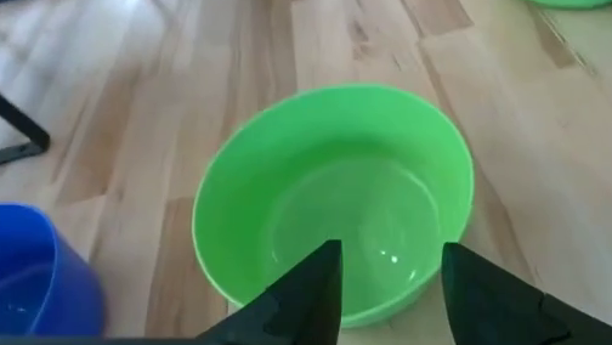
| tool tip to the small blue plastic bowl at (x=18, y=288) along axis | 7.9 cm |
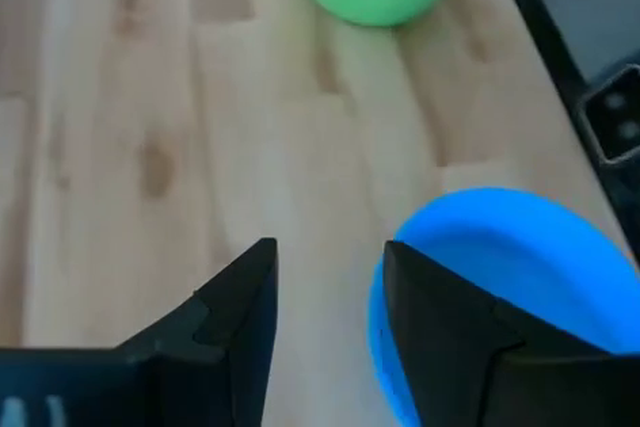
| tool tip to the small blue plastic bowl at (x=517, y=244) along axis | 10.1 cm |
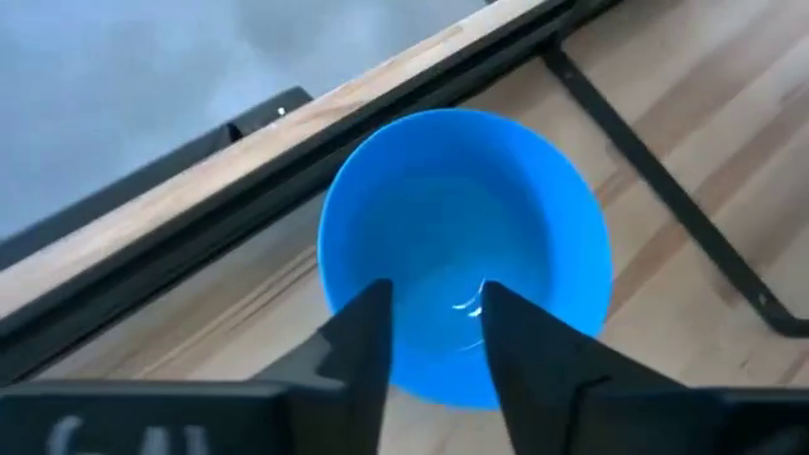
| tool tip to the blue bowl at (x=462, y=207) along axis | 10.4 cm |
